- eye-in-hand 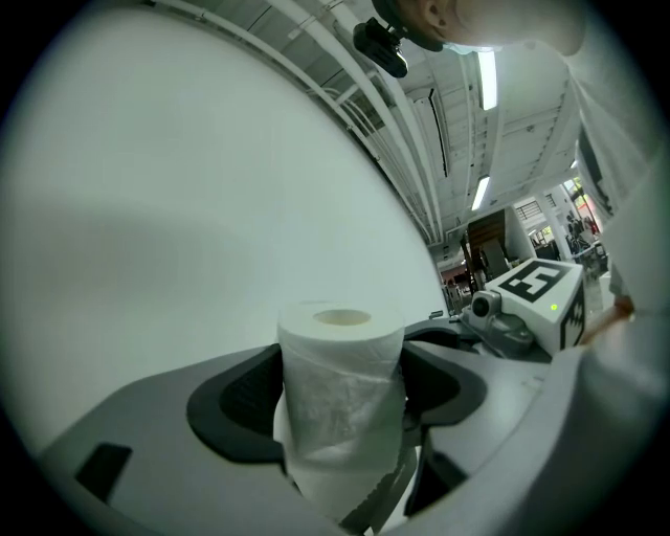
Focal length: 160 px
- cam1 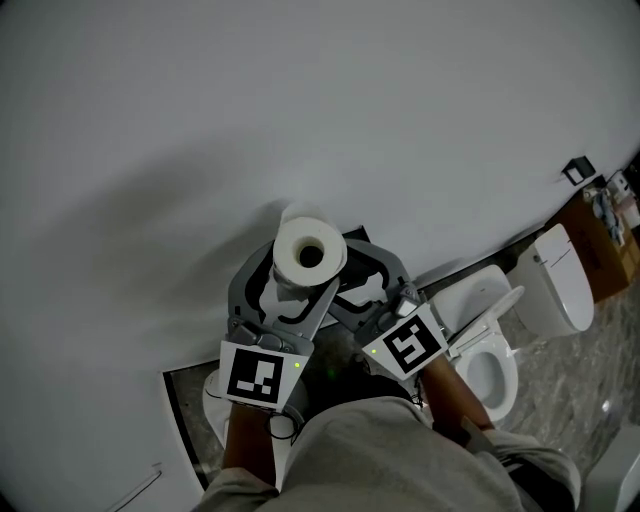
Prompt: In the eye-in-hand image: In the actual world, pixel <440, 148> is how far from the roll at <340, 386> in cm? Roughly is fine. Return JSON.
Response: {"result_cm": 233}

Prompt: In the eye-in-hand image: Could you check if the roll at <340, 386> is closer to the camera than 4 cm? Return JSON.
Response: {"result": false}

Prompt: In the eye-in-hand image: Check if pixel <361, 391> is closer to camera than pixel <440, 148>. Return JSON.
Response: {"result": true}

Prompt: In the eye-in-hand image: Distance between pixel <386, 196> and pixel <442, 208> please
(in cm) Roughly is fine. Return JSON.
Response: {"result_cm": 275}

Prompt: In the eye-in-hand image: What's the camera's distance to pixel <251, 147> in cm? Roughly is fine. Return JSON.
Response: {"result_cm": 26}

